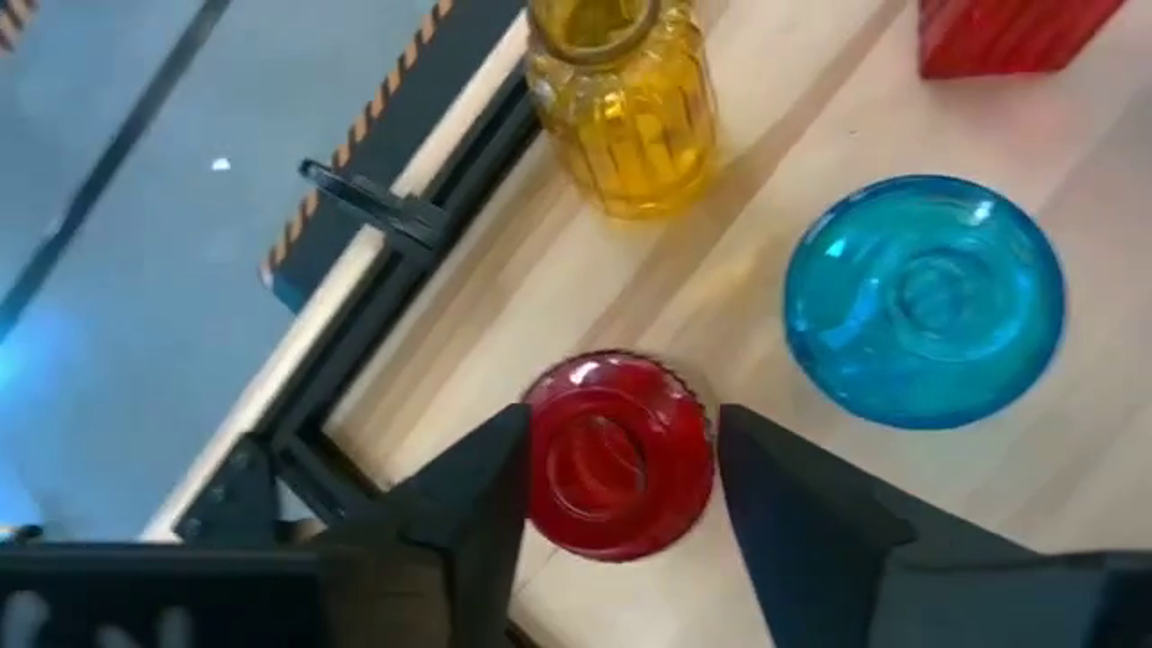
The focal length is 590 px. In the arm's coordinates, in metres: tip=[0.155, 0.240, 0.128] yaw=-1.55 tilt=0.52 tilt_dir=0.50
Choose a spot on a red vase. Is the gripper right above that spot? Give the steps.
Red vase: pixel (612, 456)
Where the gripper would land: (646, 425)
Gap right in the picture ≈ -0.007 m
Gap up in the picture ≈ -0.006 m
Picture right, in the arm's axes = (cos(yaw), sin(yaw)) = (cos(-1.55), sin(-1.55)) = (0.021, -1.000)
Picture up, in the arm's axes = (-sin(yaw), cos(yaw)) = (1.000, 0.021)
Move = gap right × picture right + gap up × picture up = -0.007 × (0.021, -1.000) + (-0.006) × (1.000, 0.021) = (-0.006, 0.007) m
Goal = tip + move = (0.155, 0.240) + (-0.006, 0.007) = (0.149, 0.247) m
Length of the move = √((-0.006)² + 0.007²) = 0.009 m
Lined up (within 0.02 m)? 0.009 < 0.02, so yes
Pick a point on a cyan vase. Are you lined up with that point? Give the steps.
Cyan vase: pixel (922, 297)
Where the gripper would land: (646, 425)
Gap right in the picture ≈ 0.064 m
Gap up in the picture ≈ 0.031 m
Picture right, in the arm's axes = (cos(yaw), sin(yaw)) = (cos(-1.55), sin(-1.55)) = (0.021, -1.000)
Picture up, in the arm's axes = (-sin(yaw), cos(yaw)) = (1.000, 0.021)
Move = gap right × picture right + gap up × picture up = 0.064 × (0.021, -1.000) + 0.031 × (1.000, 0.021) = (0.032, -0.063) m
Goal = tip + move = (0.155, 0.240) + (0.032, -0.063) = (0.187, 0.177) m
Length of the move = √(0.032² + (-0.063)²) = 0.071 m
Lined up (within 0.02 m)? 0.071 ≥ 0.02, so no
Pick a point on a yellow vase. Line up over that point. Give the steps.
Yellow vase: pixel (621, 90)
Where the gripper would land: (646, 425)
Gap right in the picture ≈ -0.010 m
Gap up in the picture ≈ 0.092 m
Picture right, in the arm's axes = (cos(yaw), sin(yaw)) = (cos(-1.55), sin(-1.55)) = (0.021, -1.000)
Picture up, in the arm's axes = (-sin(yaw), cos(yaw)) = (1.000, 0.021)
Move = gap right × picture right + gap up × picture up = -0.010 × (0.021, -1.000) + 0.092 × (1.000, 0.021) = (0.092, 0.012) m
Goal = tip + move = (0.155, 0.240) + (0.092, 0.012) = (0.247, 0.252) m
Length of the move = √(0.092² + 0.012²) = 0.093 m
Already lined up (within 0.02 m)? 0.093 ≥ 0.02, so no
